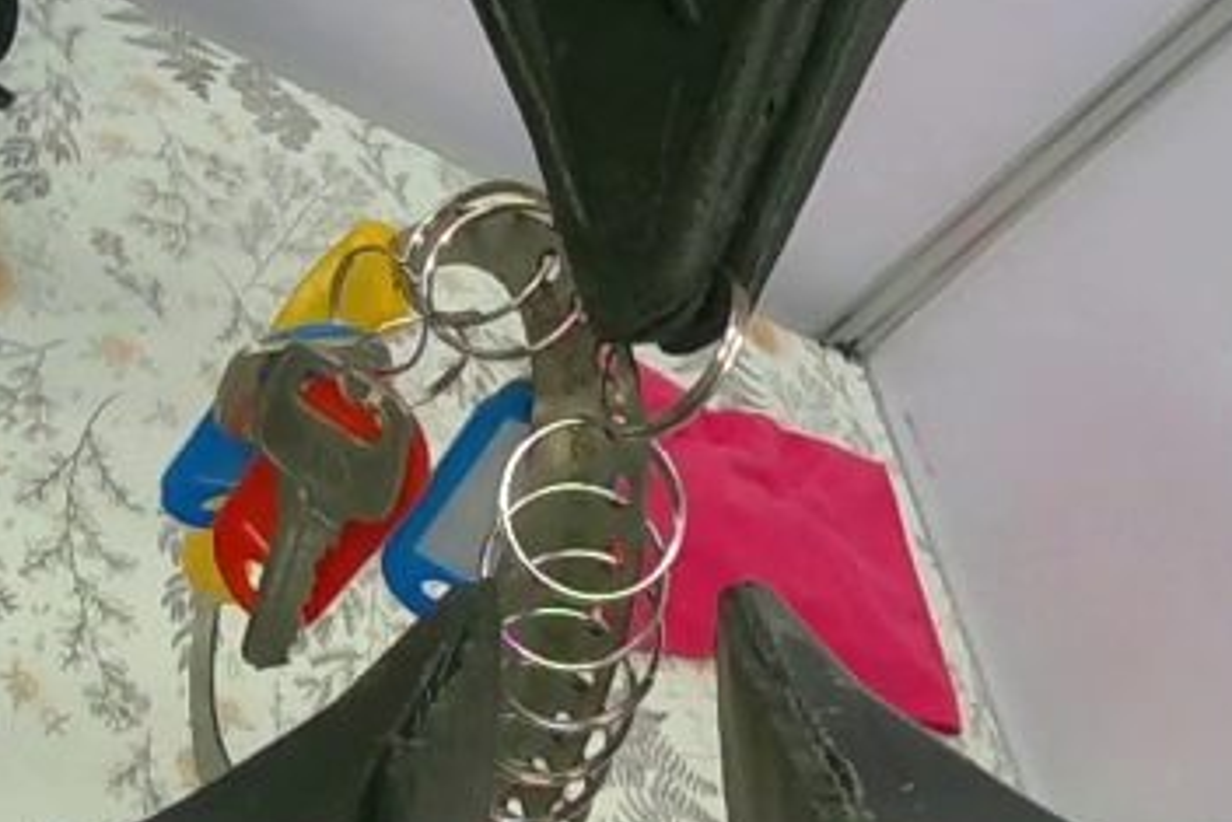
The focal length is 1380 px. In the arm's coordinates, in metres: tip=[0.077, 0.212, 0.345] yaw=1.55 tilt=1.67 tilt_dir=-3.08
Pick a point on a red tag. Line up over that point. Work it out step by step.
Red tag: pixel (243, 529)
Spot straight below the gripper: (531, 678)
Offset right in the picture ≈ -0.027 m
Offset up in the picture ≈ 0.035 m
Picture right, in the arm's axes = (cos(yaw), sin(yaw)) = (cos(1.55), sin(1.55)) = (0.021, 1.000)
Picture up, in the arm's axes = (-sin(yaw), cos(yaw)) = (-1.000, 0.021)
Move = offset right * picture right + offset up * picture up = -0.027 * (0.021, 1.000) + 0.035 * (-1.000, 0.021) = (-0.036, -0.026) m
Goal = tip + move = (0.077, 0.212) + (-0.036, -0.026) = (0.041, 0.186) m
Distance to move = sqrt((-0.036)^2 + (-0.026)^2) = 0.044 m
Lined up before moving (within 0.02 m)? 0.044 >= 0.02, so no
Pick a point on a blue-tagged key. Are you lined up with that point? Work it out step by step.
Blue-tagged key: pixel (439, 543)
Spot straight below the gripper: (531, 678)
Offset right in the picture ≈ -0.009 m
Offset up in the picture ≈ 0.026 m
Picture right, in the arm's axes = (cos(yaw), sin(yaw)) = (cos(1.55), sin(1.55)) = (0.021, 1.000)
Picture up, in the arm's axes = (-sin(yaw), cos(yaw)) = (-1.000, 0.021)
Move = offset right * picture right + offset up * picture up = -0.009 * (0.021, 1.000) + 0.026 * (-1.000, 0.021) = (-0.026, -0.008) m
Goal = tip + move = (0.077, 0.212) + (-0.026, -0.008) = (0.051, 0.204) m
Distance to move = sqrt((-0.026)^2 + (-0.008)^2) = 0.027 m
Lined up (within 0.02 m)? 0.027 >= 0.02, so no
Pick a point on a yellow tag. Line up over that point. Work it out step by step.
Yellow tag: pixel (376, 299)
Spot straight below the gripper: (531, 678)
Offset right in the picture ≈ -0.026 m
Offset up in the picture ≈ 0.059 m
Picture right, in the arm's axes = (cos(yaw), sin(yaw)) = (cos(1.55), sin(1.55)) = (0.021, 1.000)
Picture up, in the arm's axes = (-sin(yaw), cos(yaw)) = (-1.000, 0.021)
Move = offset right * picture right + offset up * picture up = -0.026 * (0.021, 1.000) + 0.059 * (-1.000, 0.021) = (-0.060, -0.025) m
Goal = tip + move = (0.077, 0.212) + (-0.060, -0.025) = (0.017, 0.187) m
Distance to move = sqrt((-0.060)^2 + (-0.025)^2) = 0.065 m
Lined up before moving (within 0.02 m)? 0.065 >= 0.02, so no
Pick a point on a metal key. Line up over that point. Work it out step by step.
Metal key: pixel (337, 477)
Spot straight below the gripper: (531, 678)
Offset right in the picture ≈ -0.024 m
Offset up in the picture ≈ 0.030 m
Picture right, in the arm's axes = (cos(yaw), sin(yaw)) = (cos(1.55), sin(1.55)) = (0.021, 1.000)
Picture up, in the arm's axes = (-sin(yaw), cos(yaw)) = (-1.000, 0.021)
Move = offset right * picture right + offset up * picture up = -0.024 * (0.021, 1.000) + 0.030 * (-1.000, 0.021) = (-0.031, -0.023) m
Goal = tip + move = (0.077, 0.212) + (-0.031, -0.023) = (0.046, 0.189) m
Distance to move = sqrt((-0.031)^2 + (-0.023)^2) = 0.039 m
Lined up before moving (within 0.02 m)? 0.039 >= 0.02, so no
